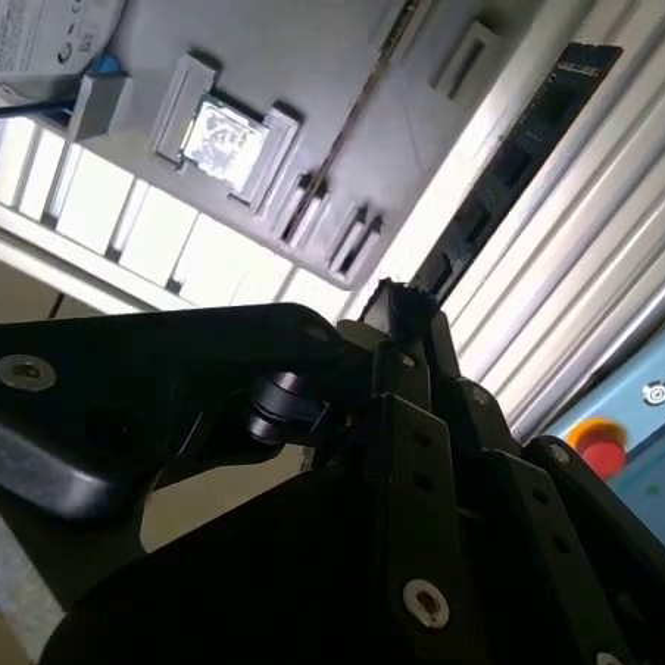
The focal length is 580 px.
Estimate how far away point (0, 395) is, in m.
0.067
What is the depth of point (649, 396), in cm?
35.4
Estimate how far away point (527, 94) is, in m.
0.307
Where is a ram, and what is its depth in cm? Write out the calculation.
Pixel: (512, 155)
Edge pixels: (426, 290), (596, 46)
Span in pixels = √((596 − 426)² + (290 − 46)²) = 297 px
Physical span ≈ 7.2 cm
Distance from the camera = focal length × physical span ÷ span in pixels = 580 × 7.2 ÷ 297 = 14.1 cm
